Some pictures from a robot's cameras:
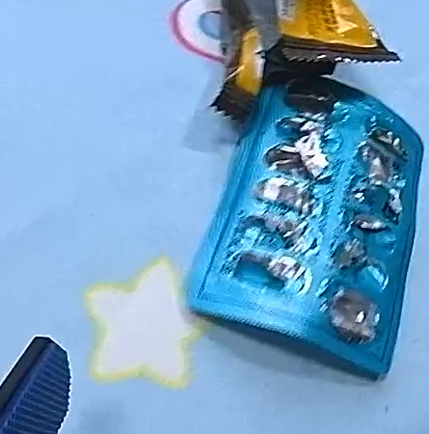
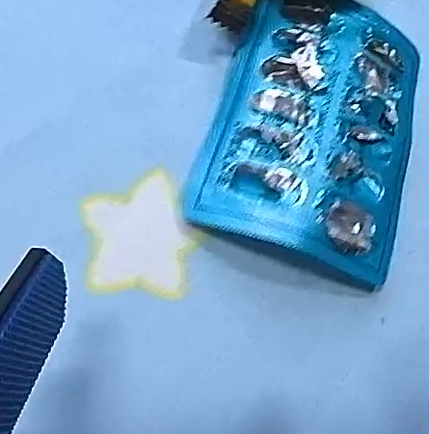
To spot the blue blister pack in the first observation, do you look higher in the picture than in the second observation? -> no
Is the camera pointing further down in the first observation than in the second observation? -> no
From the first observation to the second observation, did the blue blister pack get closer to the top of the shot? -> yes
